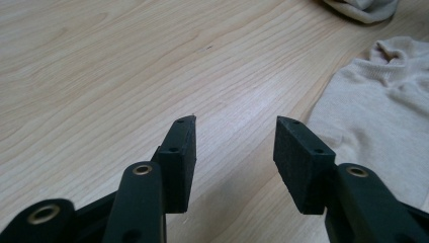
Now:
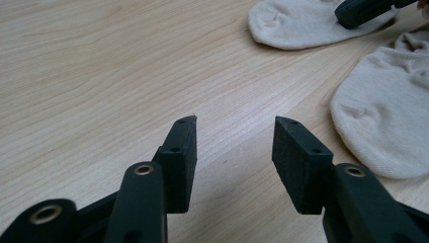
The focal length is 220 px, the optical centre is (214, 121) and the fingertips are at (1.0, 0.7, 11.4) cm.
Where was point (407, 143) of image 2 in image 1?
[390, 178]
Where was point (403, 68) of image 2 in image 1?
[379, 81]
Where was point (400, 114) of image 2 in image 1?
[380, 142]
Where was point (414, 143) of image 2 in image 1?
[398, 177]
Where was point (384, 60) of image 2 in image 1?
[360, 73]
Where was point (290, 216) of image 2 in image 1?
out of view
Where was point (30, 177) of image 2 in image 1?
out of view
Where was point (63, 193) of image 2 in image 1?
out of view
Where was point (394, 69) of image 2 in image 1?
[370, 83]
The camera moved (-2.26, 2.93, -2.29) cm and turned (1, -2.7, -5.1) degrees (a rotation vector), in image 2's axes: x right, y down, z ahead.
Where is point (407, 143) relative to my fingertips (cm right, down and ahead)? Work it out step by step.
Same point in image 1: (390, 178)
Lens distortion: small
Without the rotation = (390, 178) rotated by (-1, 2.7, 5.1) degrees = (402, 201)
Parallax in y = 201 - 143 = 58 px
Pixels from centre = 201 - 121 = 80 px
Depth = (focal length * move down - pixels from centre * move ahead) / parallax = (220 * 2.93 - 80 * (-2.29)) / 58 = (644.6 - (-183.2)) / 58 = 827.8 / 58 = 14.3 cm
Right of the camera = (x - centre x) * depth / focal length = (407 - 214) * 14.3 / 220 = 12.5 cm
Down from the camera = (y - centre y) * depth / focal length = (143 - 121) * 14.3 / 220 = 1.4 cm
From the fingertips = (right, down, depth) - fingertips = (12.5, 1.4, 14.3) - (1.0, 0.7, 11.4) = (11.5, 0.7, 2.9) cm
Between the fingers? no
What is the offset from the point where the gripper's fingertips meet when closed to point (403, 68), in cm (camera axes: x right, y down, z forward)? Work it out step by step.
Same point in image 1: (379, 81)
Lens distortion: small
Without the rotation = (379, 81) rotated by (-1, 2.7, 5.1) degrees = (398, 99)
Parallax in y = 99 - 68 = 31 px
Pixels from centre = 99 - 121 = -22 px
Depth = (focal length * move down - pixels from centre * move ahead) / parallax = (220 * 2.93 - (-22) * (-2.29)) / 31 = (644.6 - 50.38) / 31 = 594.22 / 31 = 19.2 cm
Right of the camera = (x - centre x) * depth / focal length = (403 - 214) * 19.2 / 220 = 16.5 cm
Down from the camera = (y - centre y) * depth / focal length = (68 - 121) * 19.2 / 220 = -4.6 cm
From the fingertips = (right, down, depth) - fingertips = (16.5, -4.6, 19.2) - (1.0, 0.7, 11.4) = (15.5, -5.3, 7.8) cm
Between the fingers? no
